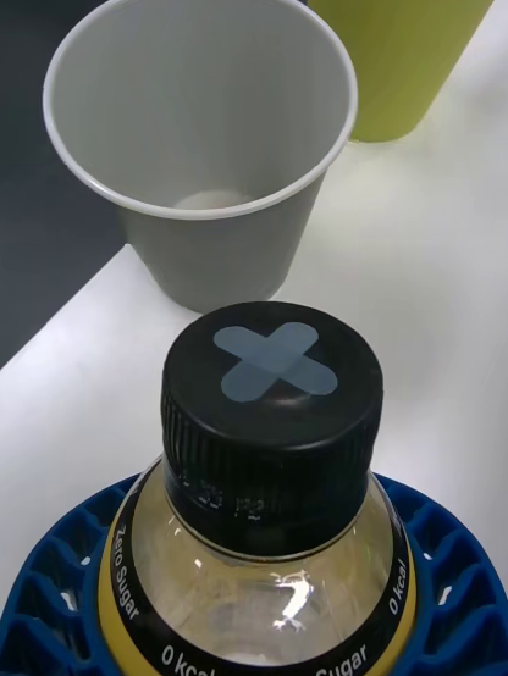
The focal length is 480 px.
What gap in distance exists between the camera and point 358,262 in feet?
1.72

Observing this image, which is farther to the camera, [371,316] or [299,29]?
[371,316]

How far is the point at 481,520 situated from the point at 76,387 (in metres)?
0.40

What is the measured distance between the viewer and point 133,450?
1.490 feet

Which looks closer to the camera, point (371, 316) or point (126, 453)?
point (126, 453)

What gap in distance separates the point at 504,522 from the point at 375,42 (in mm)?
462

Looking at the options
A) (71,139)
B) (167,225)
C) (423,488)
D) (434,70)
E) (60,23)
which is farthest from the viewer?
(60,23)

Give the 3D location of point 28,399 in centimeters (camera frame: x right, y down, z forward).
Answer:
(-21.8, 6.0, 46.8)

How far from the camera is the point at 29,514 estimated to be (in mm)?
435

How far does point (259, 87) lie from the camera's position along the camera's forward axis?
40.8 cm

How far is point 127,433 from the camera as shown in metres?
0.46

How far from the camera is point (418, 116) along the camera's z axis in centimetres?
56.1

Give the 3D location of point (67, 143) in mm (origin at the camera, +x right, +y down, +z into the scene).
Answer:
(-123, -129, 314)

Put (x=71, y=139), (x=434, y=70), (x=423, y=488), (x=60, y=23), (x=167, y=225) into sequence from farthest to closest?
(x=60, y=23), (x=434, y=70), (x=423, y=488), (x=71, y=139), (x=167, y=225)

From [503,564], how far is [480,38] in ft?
2.15

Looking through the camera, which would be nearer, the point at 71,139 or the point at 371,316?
the point at 71,139

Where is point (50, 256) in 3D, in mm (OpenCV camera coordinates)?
(-558, -223, 1312)

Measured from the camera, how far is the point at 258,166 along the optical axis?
500mm

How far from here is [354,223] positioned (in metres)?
0.54

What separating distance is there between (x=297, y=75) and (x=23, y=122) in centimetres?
147.8

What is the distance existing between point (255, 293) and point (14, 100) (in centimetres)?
154.9

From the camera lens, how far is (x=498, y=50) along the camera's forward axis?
63.1 centimetres

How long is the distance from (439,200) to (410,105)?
111mm
